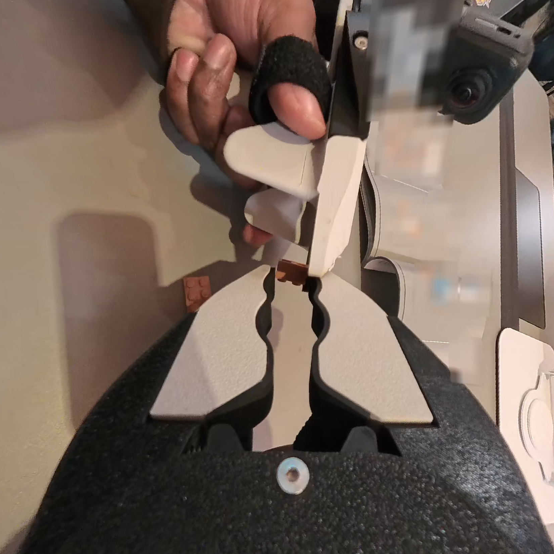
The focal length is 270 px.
[request] Tell me the distance from the camera to the spot at (113, 358). Give it in millimeters.
[reply] 157
[request] what depth is the spot at (216, 273) at
Give it in millimeters.
[reply] 191
[request] The spot at (111, 61) from the spot at (289, 212), distance (millimeters)?
[reply] 152
[request] Compute the depth of the spot at (313, 67) in camera coordinates. Give it in millimeters.
[reply] 110
[request] Estimate the real-world distance between the spot at (313, 67) and the spot at (57, 528). Give it in millimeters.
[reply] 150
[request] Guess how far the spot at (57, 528) is from the lens. Give it in millimeters.
[reply] 47
[request] Estimate the camera's range to the spot at (111, 61). Give it in millimeters.
[reply] 186
[request] In this picture, how far from the camera is the spot at (289, 212) (millimeters)?
[reply] 166
